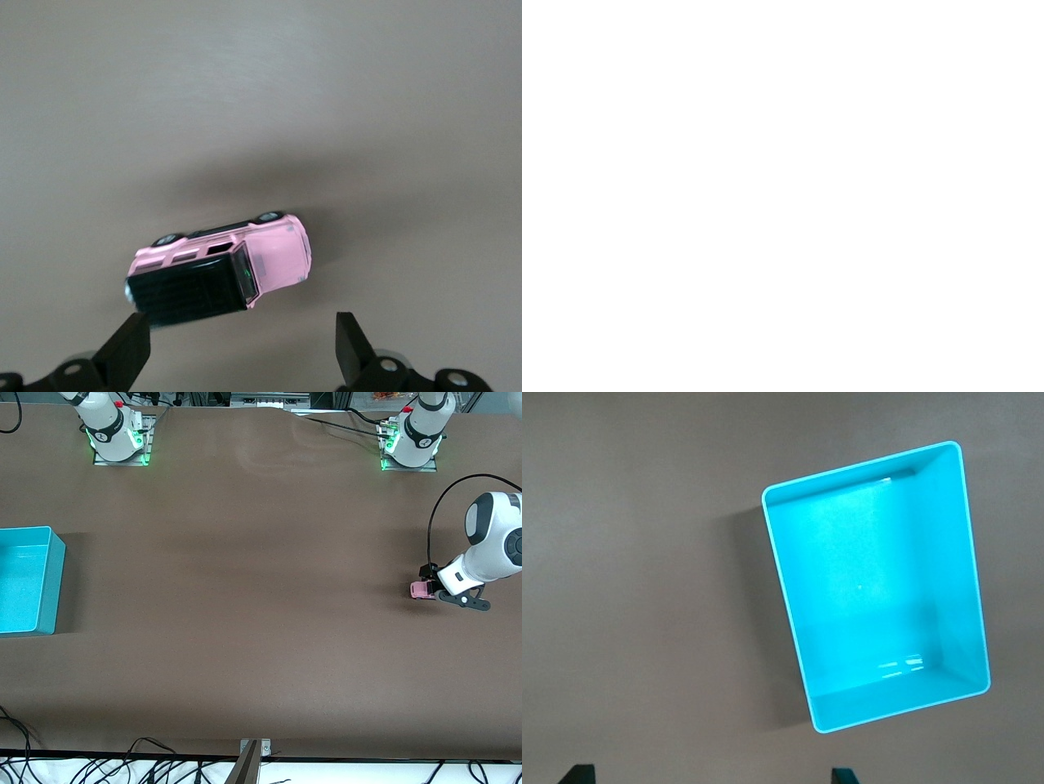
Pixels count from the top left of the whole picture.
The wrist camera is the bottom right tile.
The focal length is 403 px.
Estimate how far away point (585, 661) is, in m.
0.606
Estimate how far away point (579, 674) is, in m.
0.609
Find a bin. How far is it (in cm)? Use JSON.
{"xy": [897, 701], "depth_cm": 55.2}
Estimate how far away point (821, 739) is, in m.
0.642
